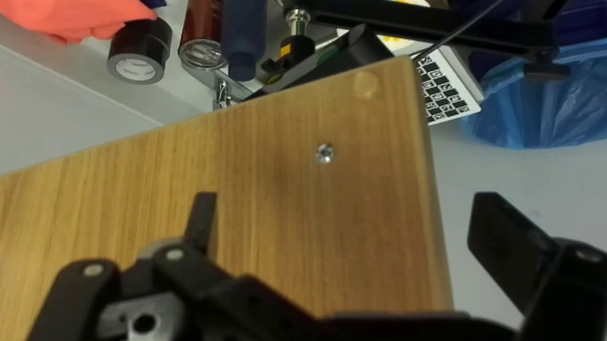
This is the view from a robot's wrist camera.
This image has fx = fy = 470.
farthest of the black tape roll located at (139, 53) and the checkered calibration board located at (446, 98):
The checkered calibration board
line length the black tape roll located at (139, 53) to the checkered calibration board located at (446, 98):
73.3 centimeters
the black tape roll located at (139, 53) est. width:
11.4 centimeters
